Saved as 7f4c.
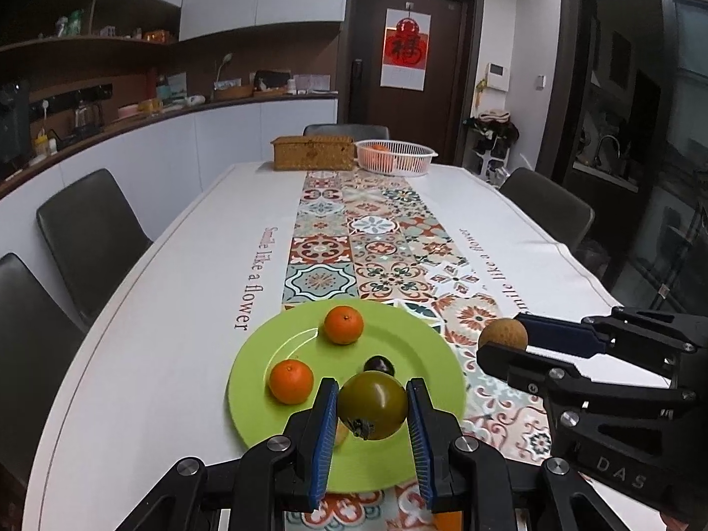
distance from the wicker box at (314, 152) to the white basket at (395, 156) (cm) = 25.0
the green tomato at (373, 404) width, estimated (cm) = 2.7
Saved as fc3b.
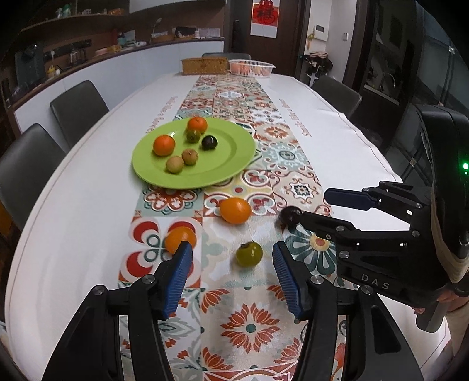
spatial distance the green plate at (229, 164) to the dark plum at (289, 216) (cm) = 12.4
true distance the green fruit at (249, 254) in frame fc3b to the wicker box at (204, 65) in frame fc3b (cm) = 100.3
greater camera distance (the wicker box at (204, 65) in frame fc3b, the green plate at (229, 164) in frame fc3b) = wicker box
